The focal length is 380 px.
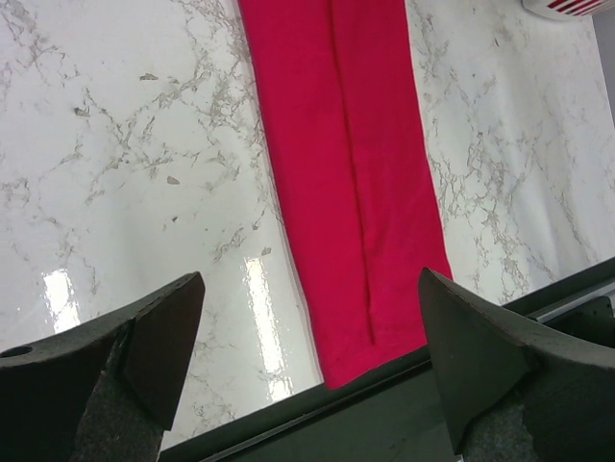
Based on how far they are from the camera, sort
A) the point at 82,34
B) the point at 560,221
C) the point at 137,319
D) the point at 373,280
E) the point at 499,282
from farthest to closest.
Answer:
the point at 560,221, the point at 499,282, the point at 373,280, the point at 82,34, the point at 137,319

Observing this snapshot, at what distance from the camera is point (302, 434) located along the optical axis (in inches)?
14.01

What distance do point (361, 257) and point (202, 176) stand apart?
0.590 feet

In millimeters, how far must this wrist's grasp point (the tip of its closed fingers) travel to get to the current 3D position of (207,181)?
220

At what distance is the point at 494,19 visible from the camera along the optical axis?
537 mm

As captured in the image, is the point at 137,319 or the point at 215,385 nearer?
the point at 137,319

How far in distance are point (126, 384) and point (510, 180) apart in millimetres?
551

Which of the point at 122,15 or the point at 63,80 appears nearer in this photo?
the point at 63,80

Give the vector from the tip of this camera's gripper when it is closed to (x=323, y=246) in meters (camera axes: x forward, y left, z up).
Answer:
(0.230, -0.012, 0.004)

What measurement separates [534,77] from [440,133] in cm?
23.3

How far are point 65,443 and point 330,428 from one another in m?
0.34

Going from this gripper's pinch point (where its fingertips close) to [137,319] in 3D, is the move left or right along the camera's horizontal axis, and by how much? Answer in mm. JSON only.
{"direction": "left", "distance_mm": 43}

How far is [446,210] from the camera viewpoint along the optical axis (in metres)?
0.46

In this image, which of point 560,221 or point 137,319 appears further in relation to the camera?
point 560,221

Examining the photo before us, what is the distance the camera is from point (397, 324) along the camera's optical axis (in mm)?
404

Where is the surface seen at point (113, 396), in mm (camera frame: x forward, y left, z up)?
(83, 44, -36)

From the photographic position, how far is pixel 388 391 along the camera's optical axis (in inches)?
15.87

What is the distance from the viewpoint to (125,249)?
0.997ft

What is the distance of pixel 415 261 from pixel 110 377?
14.96 inches

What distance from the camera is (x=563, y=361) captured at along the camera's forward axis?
6.4 centimetres

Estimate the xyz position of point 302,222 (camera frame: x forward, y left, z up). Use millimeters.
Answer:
(371, 10, 10)

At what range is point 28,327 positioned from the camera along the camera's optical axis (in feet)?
0.89

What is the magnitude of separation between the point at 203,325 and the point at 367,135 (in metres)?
0.26

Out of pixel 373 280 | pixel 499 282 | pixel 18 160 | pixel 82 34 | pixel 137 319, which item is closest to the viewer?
pixel 137 319

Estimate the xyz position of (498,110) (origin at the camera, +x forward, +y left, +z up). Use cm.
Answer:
(52.4, -26.0, 17.1)

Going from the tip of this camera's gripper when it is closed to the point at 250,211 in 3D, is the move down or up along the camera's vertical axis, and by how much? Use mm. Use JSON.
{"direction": "up", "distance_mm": 38}

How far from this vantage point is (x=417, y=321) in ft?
1.36
